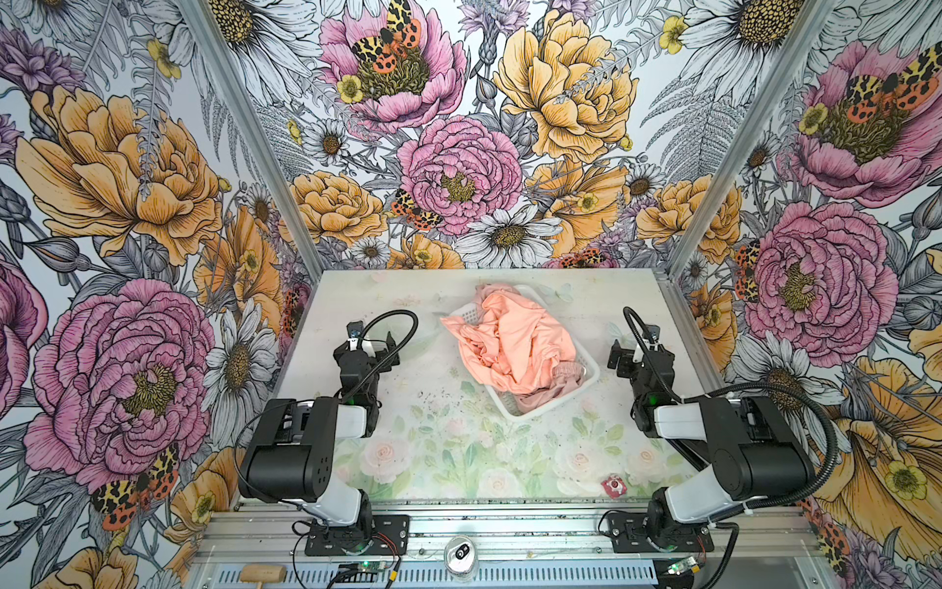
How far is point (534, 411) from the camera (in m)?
0.825
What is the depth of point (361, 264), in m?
1.265
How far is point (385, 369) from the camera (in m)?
0.873
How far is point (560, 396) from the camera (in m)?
0.834
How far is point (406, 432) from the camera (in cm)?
89.3
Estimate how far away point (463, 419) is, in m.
0.915
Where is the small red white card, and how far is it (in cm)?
(614, 486), 76.4 cm
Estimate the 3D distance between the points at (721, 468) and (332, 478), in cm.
54.9
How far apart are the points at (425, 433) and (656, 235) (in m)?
0.911
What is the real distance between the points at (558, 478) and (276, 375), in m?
0.791
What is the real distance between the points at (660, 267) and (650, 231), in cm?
18.0
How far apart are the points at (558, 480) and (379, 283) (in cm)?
79.7
